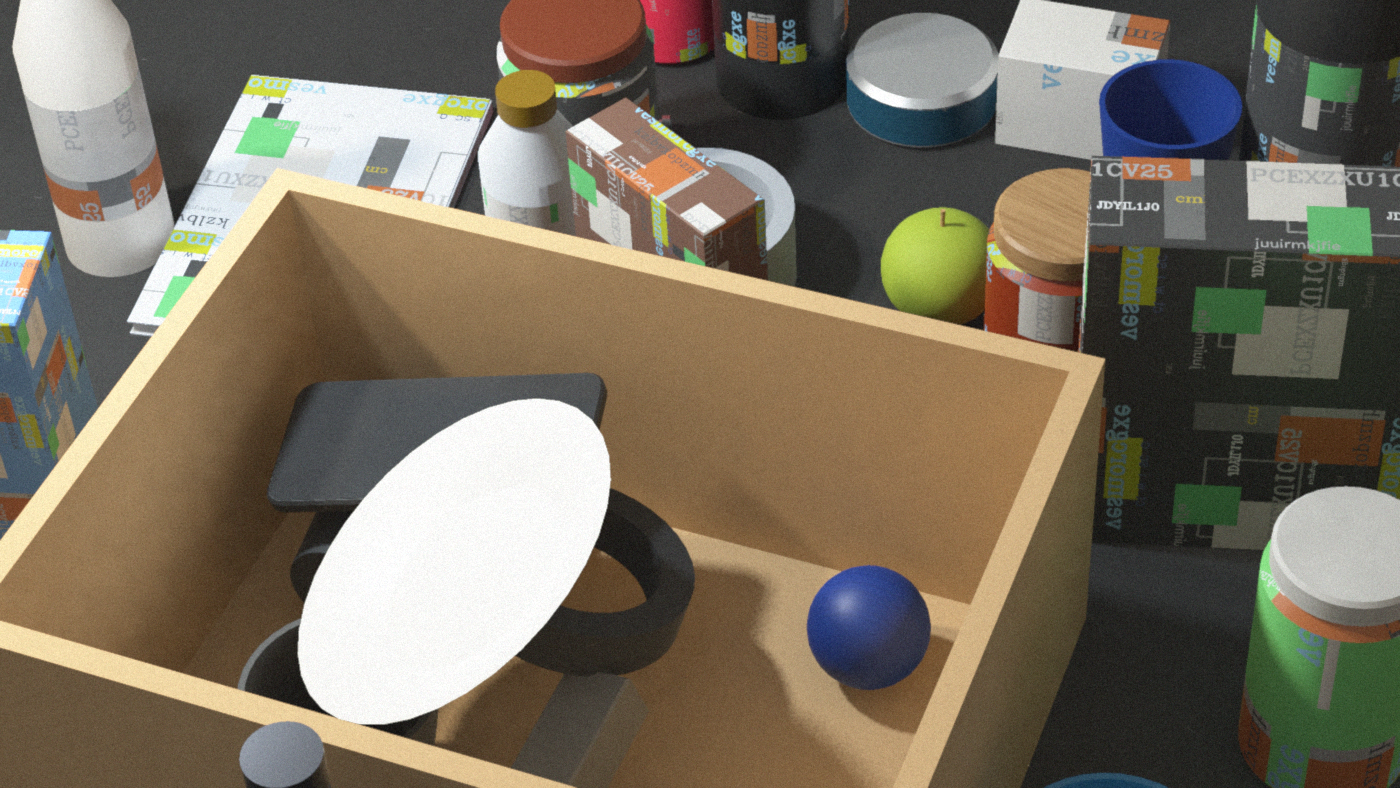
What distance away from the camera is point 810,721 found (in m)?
1.332

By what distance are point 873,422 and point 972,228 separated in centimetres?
20.7

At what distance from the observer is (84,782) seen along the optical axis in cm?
121.3

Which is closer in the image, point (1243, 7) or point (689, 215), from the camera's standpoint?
point (689, 215)

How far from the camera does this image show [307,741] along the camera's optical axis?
1045 millimetres

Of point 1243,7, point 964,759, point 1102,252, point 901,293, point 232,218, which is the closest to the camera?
point 964,759

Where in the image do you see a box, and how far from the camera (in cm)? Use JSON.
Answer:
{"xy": [1066, 73], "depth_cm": 157.0}

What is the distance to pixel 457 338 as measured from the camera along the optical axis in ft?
4.541

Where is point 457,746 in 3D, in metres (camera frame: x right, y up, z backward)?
(-0.111, -0.161, -1.331)

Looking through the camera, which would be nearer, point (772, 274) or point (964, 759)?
point (964, 759)

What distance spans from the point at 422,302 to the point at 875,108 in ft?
1.131

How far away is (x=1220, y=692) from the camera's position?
1.337 meters

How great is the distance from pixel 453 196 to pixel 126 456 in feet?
1.233

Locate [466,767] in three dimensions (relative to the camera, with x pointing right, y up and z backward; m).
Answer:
(-0.089, -0.142, -1.111)

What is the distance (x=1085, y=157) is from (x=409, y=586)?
20.35 inches

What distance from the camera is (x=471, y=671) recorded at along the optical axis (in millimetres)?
1201

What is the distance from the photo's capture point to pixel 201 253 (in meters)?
1.570

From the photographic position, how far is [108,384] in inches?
59.62
